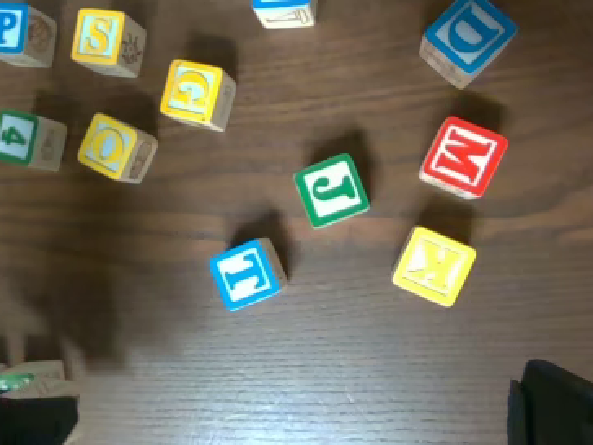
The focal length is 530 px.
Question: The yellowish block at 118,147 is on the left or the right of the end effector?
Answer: Left.

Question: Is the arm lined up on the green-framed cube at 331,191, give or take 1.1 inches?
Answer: No.

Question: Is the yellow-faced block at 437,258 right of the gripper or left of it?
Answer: Right.

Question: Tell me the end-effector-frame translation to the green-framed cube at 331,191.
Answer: Right by 1.9 inches, down by 0.8 inches and forward by 6.9 inches.

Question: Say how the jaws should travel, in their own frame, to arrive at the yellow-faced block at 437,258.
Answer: Right by 3.8 inches, down by 1.8 inches and forward by 5.9 inches.

